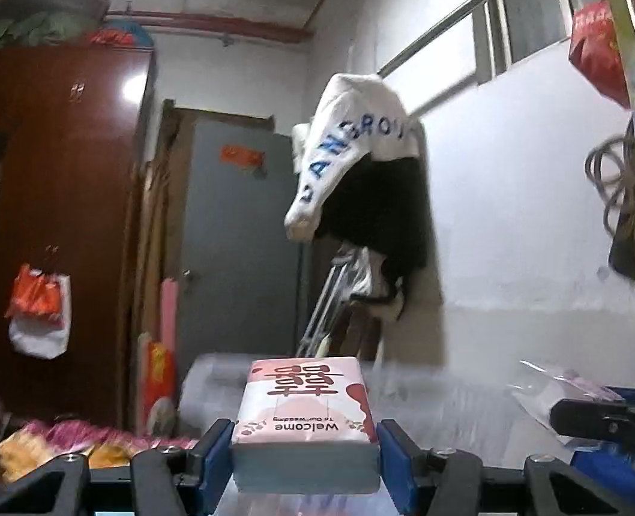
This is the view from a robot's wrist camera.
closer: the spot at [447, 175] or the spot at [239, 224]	The spot at [447, 175]
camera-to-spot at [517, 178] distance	3.5 ft
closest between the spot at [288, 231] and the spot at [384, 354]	The spot at [288, 231]
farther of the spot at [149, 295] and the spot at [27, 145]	The spot at [149, 295]
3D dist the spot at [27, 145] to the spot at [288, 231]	5.8 ft
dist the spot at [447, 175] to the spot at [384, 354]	2.3 ft
